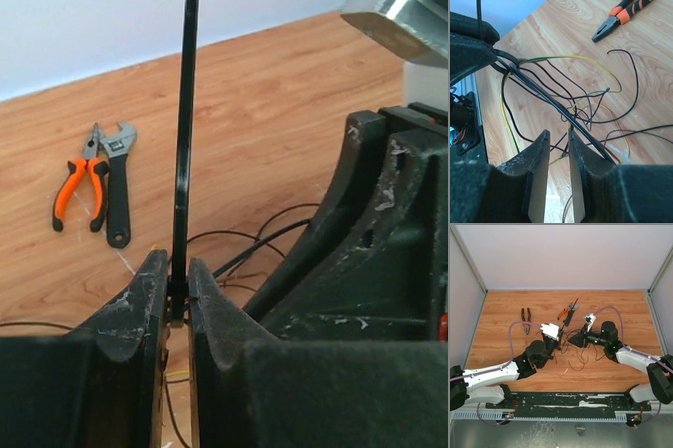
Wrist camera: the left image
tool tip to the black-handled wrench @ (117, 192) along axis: 24cm
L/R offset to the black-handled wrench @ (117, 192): Left by 7cm
